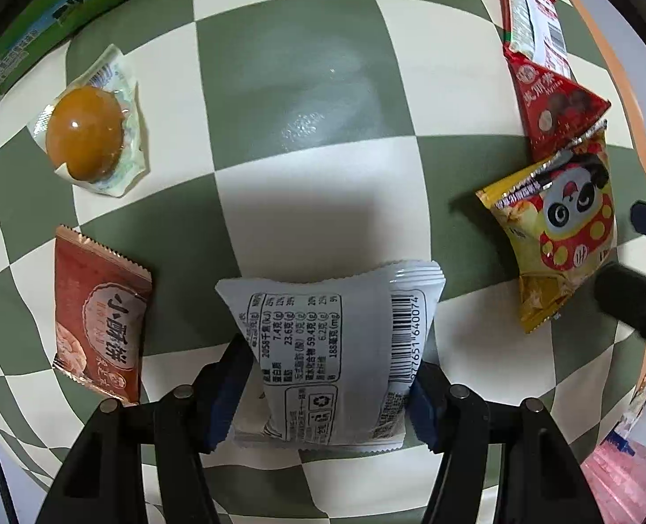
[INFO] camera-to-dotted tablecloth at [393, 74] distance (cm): no dotted tablecloth in view
[INFO] est. distance pixel [273, 167] to the checkered table at [291, 89] (cm): 3.3
[INFO] pixel of the white snack packet: [335, 346]
